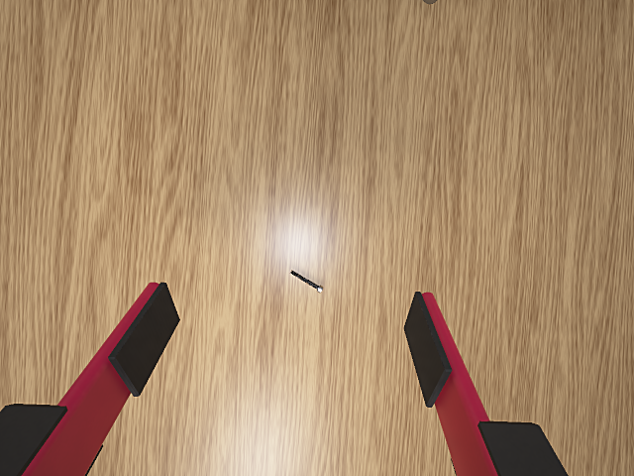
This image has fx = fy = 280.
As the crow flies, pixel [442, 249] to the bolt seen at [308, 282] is 9.1 cm.
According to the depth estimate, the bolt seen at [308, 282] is 17.4 cm from the camera.
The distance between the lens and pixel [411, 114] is 18.2 cm.
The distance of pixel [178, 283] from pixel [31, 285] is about 8.5 cm.
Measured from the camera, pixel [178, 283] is 17.1 cm away.
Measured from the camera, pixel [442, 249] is 18.4 cm away.
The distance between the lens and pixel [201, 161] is 17.2 cm.
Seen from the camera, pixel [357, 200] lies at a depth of 18.0 cm.
